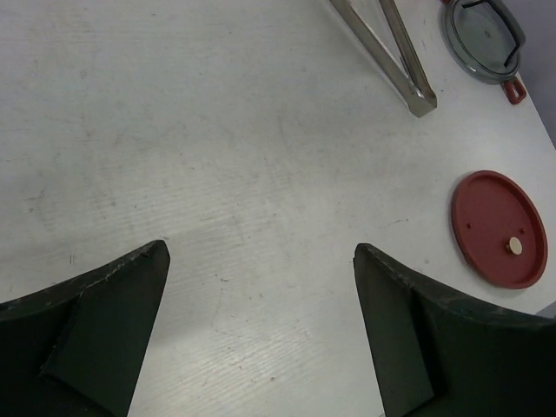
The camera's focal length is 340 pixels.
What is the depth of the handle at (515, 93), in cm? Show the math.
Actual span ~ 3.6 cm
Endpoints: (509, 80), (520, 102)
Span in the image = sqrt((520 - 509)**2 + (102 - 80)**2) = 25 px
Depth = focal length * actual span / span in the image = 340 * 3.6 / 25 = 49.0 cm
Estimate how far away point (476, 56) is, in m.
0.469
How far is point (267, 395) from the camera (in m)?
0.267
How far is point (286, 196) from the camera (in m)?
0.319
